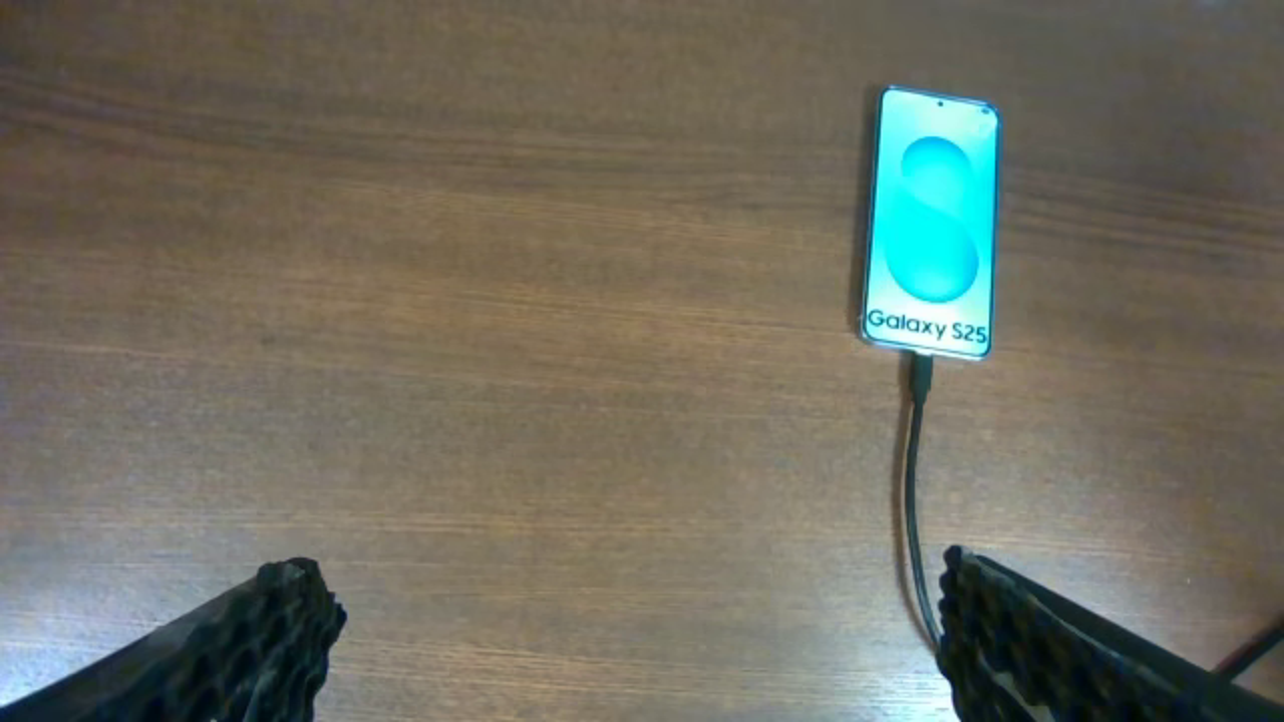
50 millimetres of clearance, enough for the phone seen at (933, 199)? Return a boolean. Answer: False
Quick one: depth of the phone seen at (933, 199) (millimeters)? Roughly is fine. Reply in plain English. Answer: The phone seen at (933, 199) sits about 347 millimetres away.
